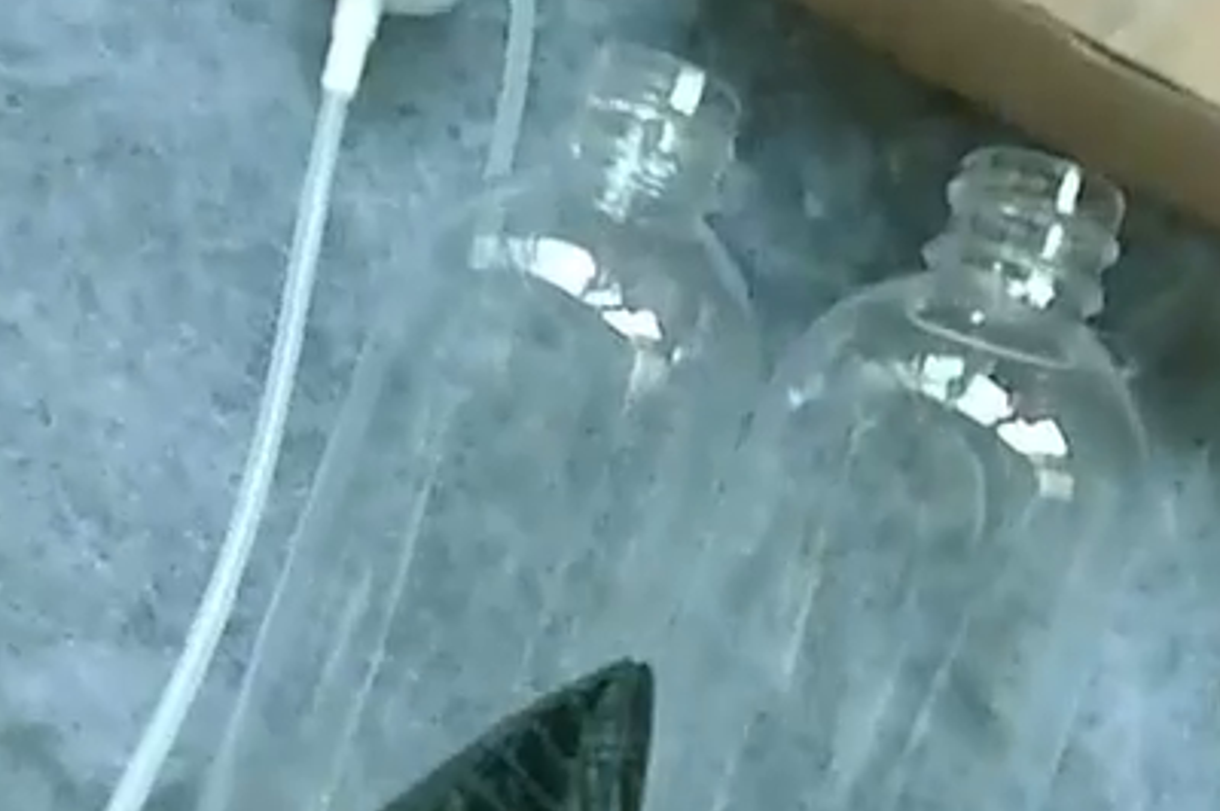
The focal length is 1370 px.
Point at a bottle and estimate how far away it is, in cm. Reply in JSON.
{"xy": [937, 480], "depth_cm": 16.6}
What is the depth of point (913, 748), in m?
0.16
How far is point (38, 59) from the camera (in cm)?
18.7
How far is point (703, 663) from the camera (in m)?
0.17
